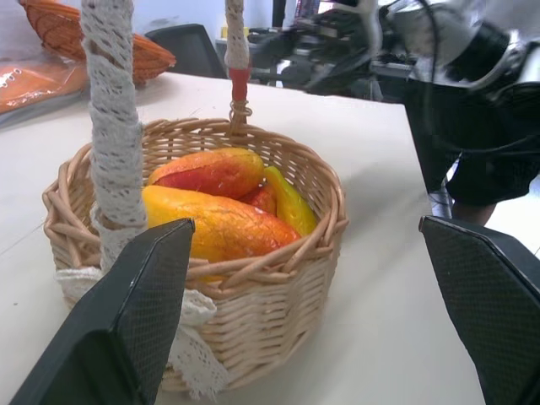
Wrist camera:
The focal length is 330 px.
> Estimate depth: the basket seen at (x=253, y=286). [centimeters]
15.3 cm.
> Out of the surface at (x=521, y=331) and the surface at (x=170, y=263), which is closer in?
The surface at (x=521, y=331).
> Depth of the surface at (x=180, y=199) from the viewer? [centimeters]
20.9 cm.
